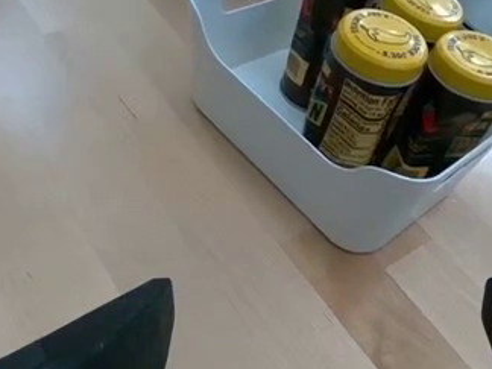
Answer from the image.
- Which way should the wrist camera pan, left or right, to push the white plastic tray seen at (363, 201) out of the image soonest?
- Left
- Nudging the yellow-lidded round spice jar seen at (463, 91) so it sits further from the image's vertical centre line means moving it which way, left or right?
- Right
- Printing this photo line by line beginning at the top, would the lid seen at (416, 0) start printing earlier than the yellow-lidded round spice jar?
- Yes
